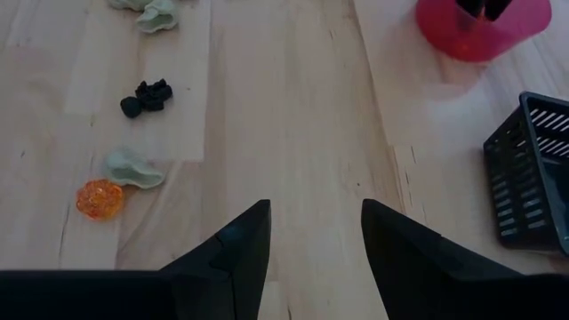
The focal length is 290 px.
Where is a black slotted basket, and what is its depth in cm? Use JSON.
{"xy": [526, 147], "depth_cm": 18.9}
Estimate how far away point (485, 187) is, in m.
0.228
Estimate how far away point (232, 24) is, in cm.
24.9
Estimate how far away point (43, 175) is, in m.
0.173
